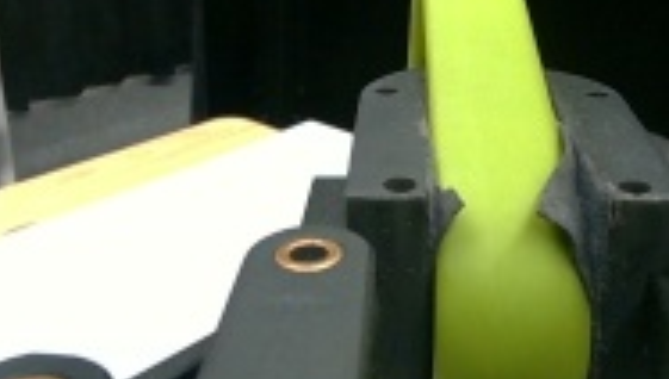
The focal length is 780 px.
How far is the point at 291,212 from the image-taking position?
52.4 centimetres

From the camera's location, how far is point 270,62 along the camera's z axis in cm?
154.5

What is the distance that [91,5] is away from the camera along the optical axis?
2406mm

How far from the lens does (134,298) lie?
43.3 cm

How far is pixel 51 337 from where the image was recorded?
0.40 m

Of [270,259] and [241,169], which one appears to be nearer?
[270,259]

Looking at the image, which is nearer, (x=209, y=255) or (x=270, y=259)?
(x=270, y=259)

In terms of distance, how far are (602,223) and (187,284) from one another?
0.38 meters

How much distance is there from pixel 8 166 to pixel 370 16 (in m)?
0.93

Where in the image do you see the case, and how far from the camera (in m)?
[481, 62], 0.123 m

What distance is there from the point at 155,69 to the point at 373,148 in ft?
8.71

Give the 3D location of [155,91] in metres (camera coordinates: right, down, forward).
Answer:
(-0.574, -0.324, 2.631)

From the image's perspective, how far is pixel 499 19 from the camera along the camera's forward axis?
141 mm

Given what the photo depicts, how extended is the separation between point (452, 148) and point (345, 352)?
1.62 inches

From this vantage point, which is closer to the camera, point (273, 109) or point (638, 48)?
point (638, 48)

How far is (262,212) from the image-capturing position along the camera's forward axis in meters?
0.52

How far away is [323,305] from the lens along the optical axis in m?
0.07

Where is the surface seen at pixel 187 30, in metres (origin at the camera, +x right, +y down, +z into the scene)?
(-0.484, -0.539, 2.690)
